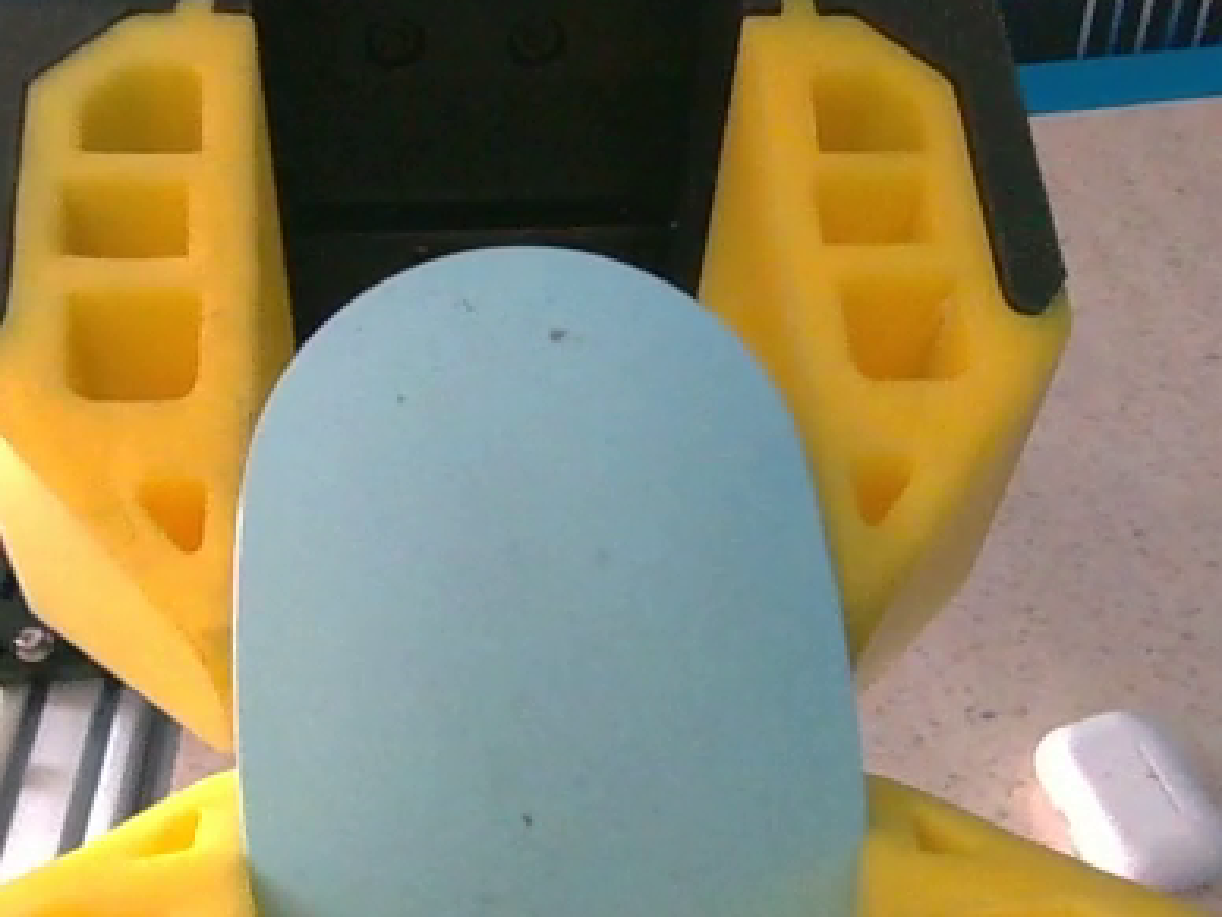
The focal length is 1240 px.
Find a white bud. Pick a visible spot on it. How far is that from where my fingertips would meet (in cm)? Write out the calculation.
Where the fingertips would meet: at (564, 858), depth ≈ 9.3 cm
White bud: at (1135, 792), depth ≈ 39.1 cm
Forward = object depth - fingertip depth = 39.1 - 9.3 = 29.8 cm
Right of the fingertips ≈ 18.7 cm
Down from the fingertips ≈ 9.1 cm
Total distance = √(forward² + right² + down²) = √(29.8² + 18.7² + 9.1²) = 36.3 cm
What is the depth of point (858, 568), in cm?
9.4
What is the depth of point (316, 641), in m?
0.078
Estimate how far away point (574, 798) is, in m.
0.074
